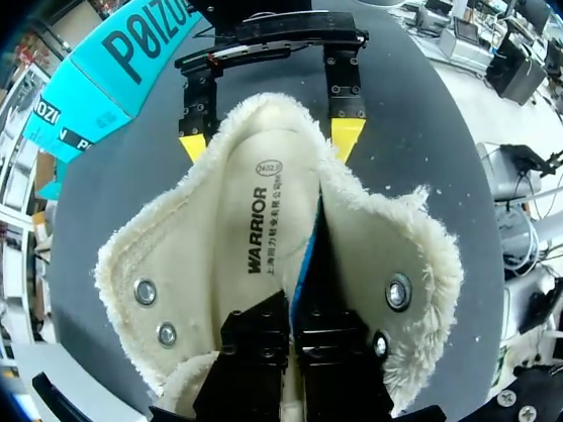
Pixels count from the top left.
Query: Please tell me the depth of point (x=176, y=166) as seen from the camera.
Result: roughly 0.18 metres
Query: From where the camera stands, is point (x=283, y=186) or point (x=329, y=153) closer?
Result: point (x=329, y=153)
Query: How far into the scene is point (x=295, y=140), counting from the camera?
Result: roughly 0.14 metres
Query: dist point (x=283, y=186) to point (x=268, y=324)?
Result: roughly 0.08 metres
